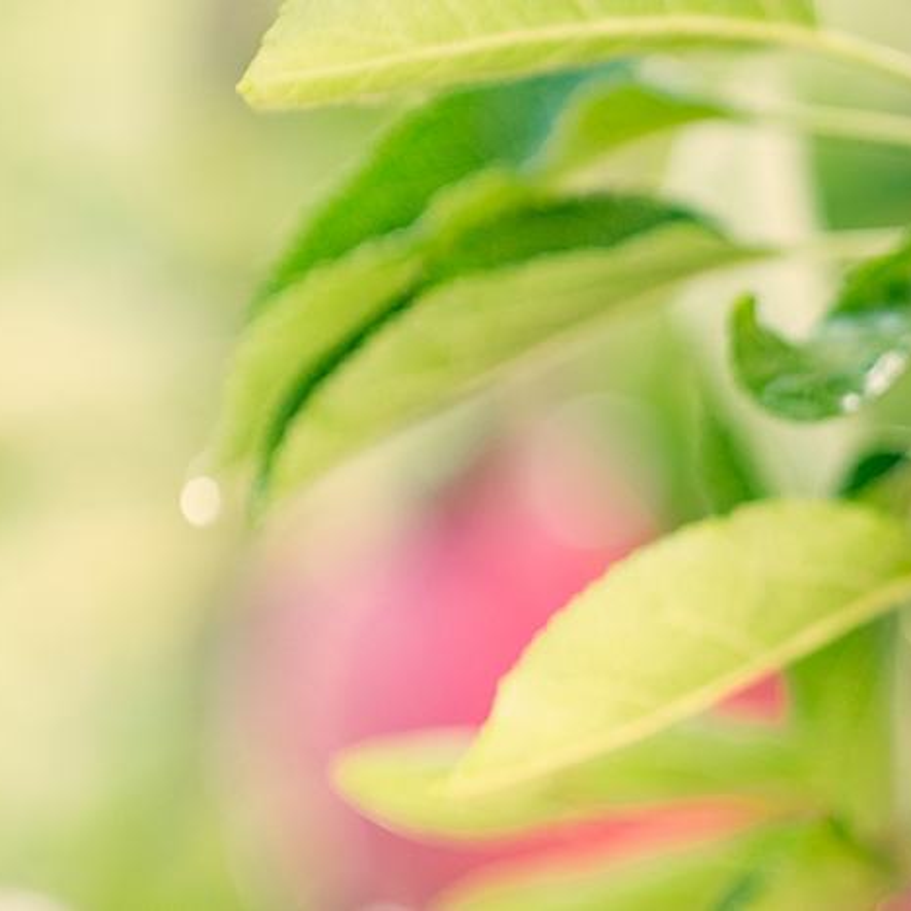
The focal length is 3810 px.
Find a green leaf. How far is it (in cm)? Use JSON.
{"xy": [423, 306], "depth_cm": 41.7}
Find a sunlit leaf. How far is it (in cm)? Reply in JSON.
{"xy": [693, 631], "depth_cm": 40.5}
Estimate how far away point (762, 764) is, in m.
0.518
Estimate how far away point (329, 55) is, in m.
0.382
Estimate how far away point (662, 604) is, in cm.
40.4
